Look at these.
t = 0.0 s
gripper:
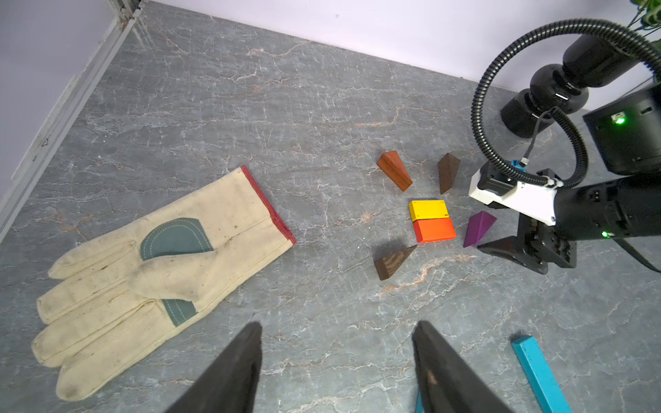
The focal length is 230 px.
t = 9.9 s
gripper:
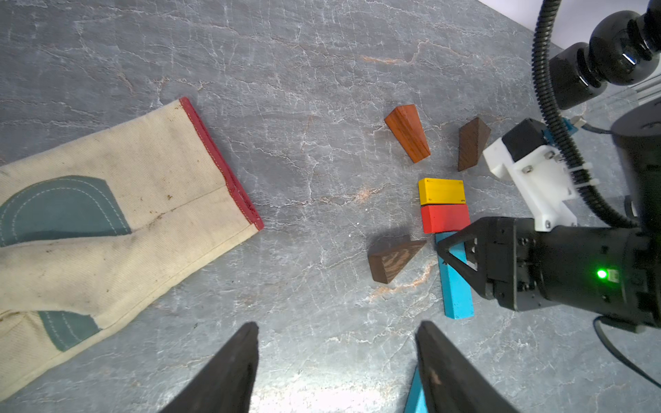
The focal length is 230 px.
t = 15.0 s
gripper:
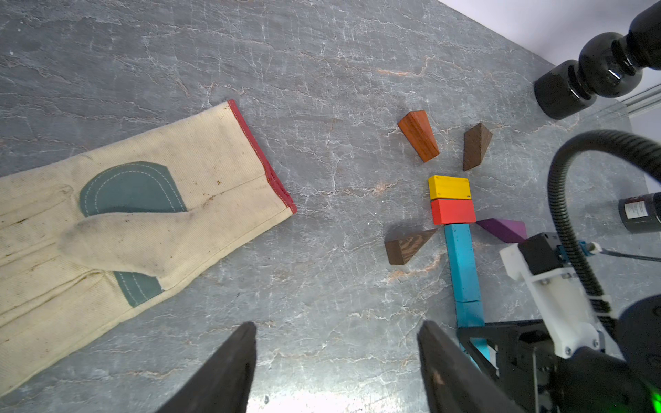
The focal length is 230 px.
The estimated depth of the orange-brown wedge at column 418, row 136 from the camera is 309 mm.
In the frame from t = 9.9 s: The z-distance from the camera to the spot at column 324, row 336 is 223 mm.
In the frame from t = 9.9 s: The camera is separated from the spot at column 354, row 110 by 278 mm.
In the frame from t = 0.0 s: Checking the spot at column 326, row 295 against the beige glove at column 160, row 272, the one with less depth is the beige glove at column 160, row 272.
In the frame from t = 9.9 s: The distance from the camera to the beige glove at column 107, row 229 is 178 mm.
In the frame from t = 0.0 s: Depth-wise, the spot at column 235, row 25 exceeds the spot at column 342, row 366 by 183 mm.
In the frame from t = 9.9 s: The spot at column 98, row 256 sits 165 mm from the camera.
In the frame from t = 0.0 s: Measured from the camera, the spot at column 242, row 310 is 273 mm away.
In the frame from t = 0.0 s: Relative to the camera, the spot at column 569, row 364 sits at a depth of 332 mm.
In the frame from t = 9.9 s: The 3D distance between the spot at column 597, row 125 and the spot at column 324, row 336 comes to 636 mm.
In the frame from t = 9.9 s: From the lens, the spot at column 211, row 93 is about 228 mm away.
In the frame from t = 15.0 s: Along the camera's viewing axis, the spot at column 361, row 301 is 255 mm out.
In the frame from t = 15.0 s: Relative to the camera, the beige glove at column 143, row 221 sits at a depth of 190 mm.
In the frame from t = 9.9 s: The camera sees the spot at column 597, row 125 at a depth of 455 mm.
